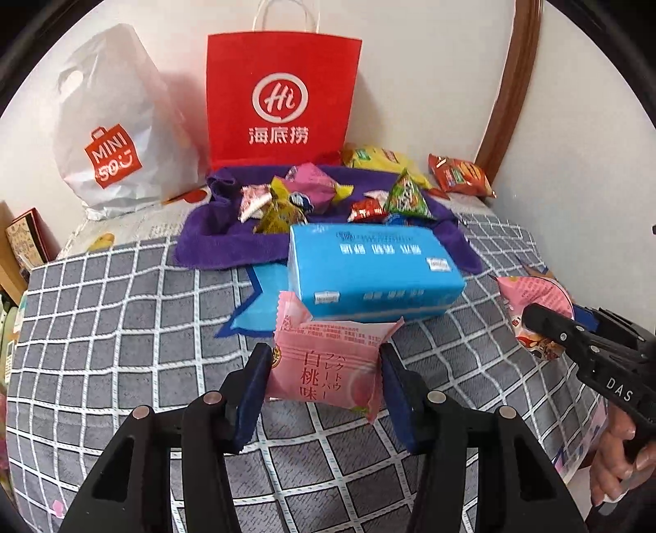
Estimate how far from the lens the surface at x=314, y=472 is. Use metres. Close to 0.136 metres.
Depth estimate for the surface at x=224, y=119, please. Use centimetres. Roughly 30.6 centimetres from the viewpoint.
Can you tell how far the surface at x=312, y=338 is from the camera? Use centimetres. The depth is 10.1 centimetres.
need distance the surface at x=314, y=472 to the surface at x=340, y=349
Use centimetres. The distance is about 10.8 centimetres.
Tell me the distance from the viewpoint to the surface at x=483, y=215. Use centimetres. Around 42.8 centimetres.
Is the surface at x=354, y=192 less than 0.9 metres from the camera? yes
